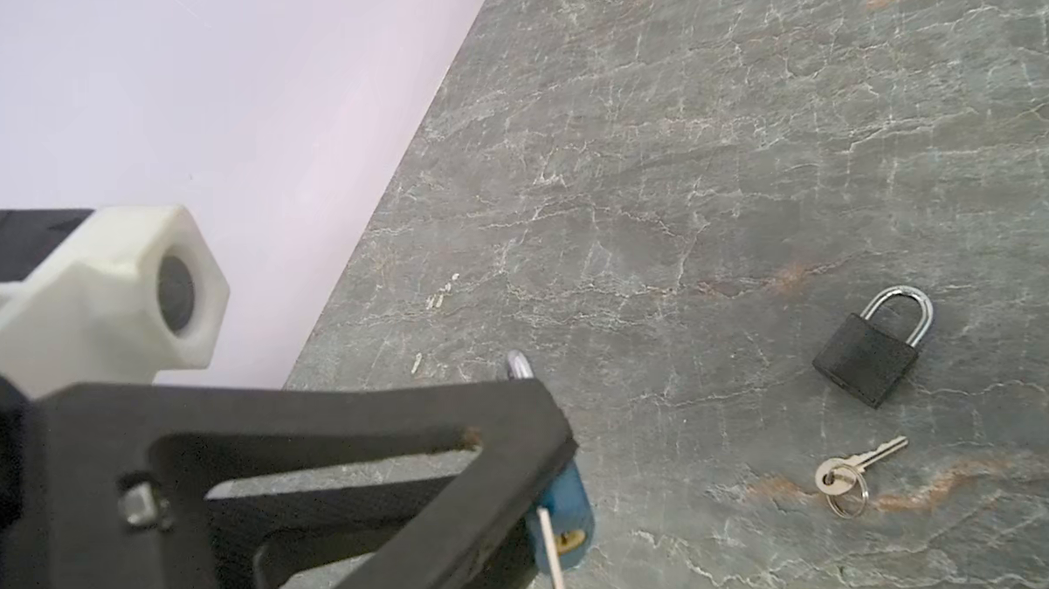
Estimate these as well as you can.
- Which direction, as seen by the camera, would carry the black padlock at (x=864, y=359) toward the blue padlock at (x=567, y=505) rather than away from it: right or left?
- left
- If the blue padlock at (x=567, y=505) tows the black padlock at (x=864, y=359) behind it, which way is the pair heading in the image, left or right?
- left
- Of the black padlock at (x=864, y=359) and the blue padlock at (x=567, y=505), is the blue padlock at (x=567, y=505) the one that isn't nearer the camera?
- no
